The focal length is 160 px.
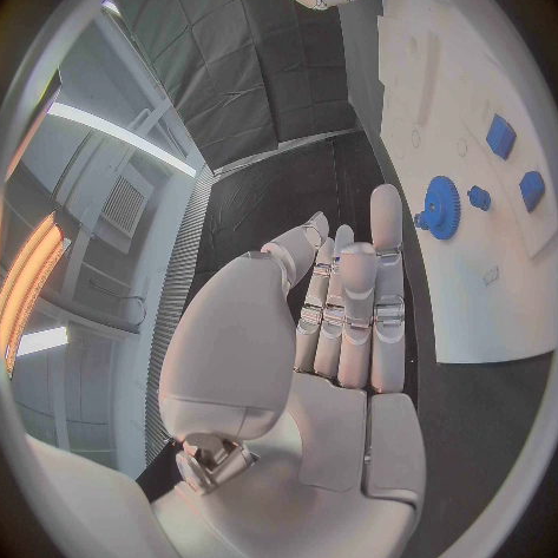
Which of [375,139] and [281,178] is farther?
[281,178]

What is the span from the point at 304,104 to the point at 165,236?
151.4cm

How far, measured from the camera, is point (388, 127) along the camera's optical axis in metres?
0.217

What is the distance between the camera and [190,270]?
42.60 inches

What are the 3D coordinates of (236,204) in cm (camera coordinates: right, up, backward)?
(-30.8, 43.1, -109.2)

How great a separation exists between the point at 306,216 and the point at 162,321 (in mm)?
1197

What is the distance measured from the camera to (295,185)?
91.6cm

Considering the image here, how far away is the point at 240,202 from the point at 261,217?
258mm

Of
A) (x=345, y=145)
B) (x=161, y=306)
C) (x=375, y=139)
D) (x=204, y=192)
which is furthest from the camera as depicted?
(x=204, y=192)

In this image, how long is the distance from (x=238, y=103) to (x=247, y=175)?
0.452 metres

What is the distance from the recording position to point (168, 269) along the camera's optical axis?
1.206 m

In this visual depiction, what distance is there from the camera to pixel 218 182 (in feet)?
4.310

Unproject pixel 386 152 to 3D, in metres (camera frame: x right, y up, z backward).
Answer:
(0.227, 0.216, -0.255)

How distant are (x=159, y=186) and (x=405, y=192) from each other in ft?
8.143

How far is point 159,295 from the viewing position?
3.689 ft

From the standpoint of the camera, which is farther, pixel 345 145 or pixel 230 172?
pixel 230 172

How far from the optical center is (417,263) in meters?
0.200

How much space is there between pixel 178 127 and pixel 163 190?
36.21 inches

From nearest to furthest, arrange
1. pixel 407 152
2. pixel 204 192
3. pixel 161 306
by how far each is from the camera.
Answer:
pixel 407 152 < pixel 161 306 < pixel 204 192

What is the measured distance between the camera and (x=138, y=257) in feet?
4.643

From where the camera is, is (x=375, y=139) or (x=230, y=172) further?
(x=230, y=172)

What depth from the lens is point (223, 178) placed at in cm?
129.8

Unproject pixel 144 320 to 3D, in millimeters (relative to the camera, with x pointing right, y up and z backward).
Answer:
(-1217, -297, -1133)
